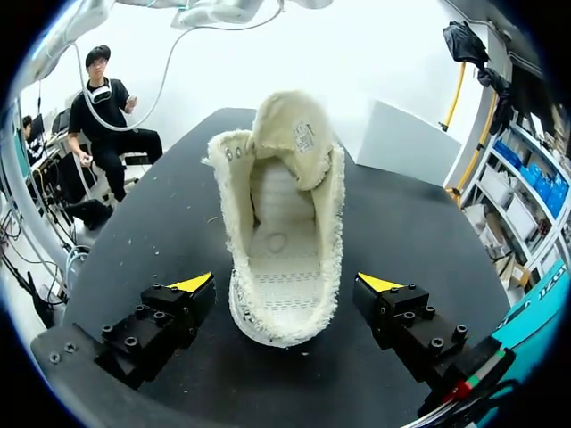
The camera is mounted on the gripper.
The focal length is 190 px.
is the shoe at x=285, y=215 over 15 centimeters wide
no

